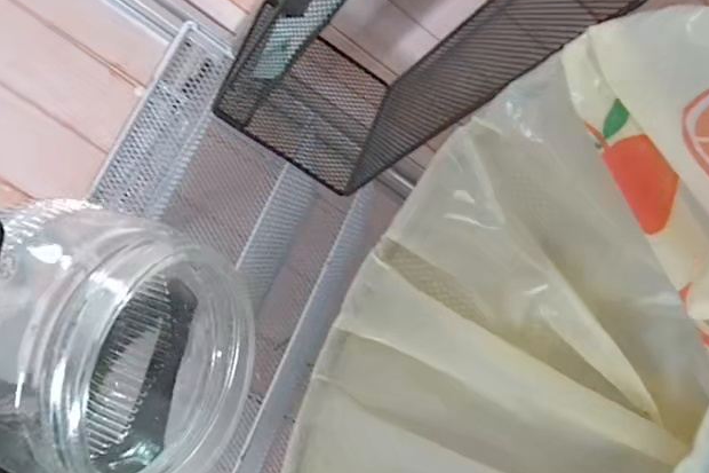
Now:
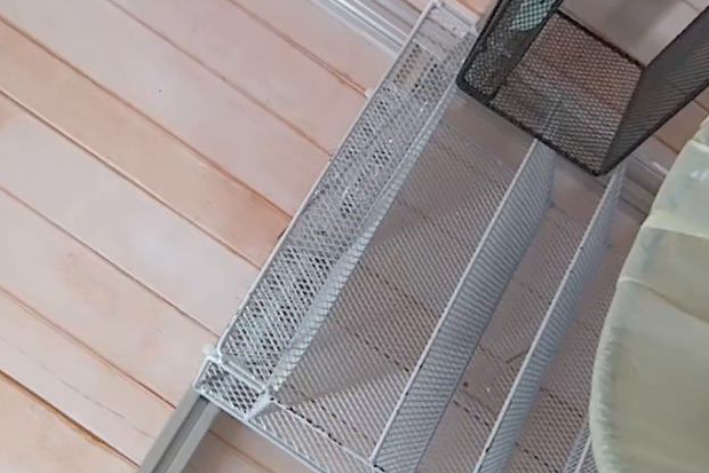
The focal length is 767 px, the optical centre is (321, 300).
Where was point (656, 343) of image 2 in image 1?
[335, 438]
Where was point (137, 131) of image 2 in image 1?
out of view
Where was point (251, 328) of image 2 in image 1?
hidden
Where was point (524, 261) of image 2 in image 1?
[290, 257]
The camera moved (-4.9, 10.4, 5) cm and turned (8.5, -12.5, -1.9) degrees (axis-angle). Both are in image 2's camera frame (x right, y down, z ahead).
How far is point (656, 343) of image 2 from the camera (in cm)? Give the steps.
In image 1: (335, 438)
Lens distortion: small, but non-square pixels can throw off triangulation
Depth ≈ 31.2 cm
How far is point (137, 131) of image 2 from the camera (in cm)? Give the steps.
In image 1: out of view, so can't triangulate
Depth ≈ 68.8 cm
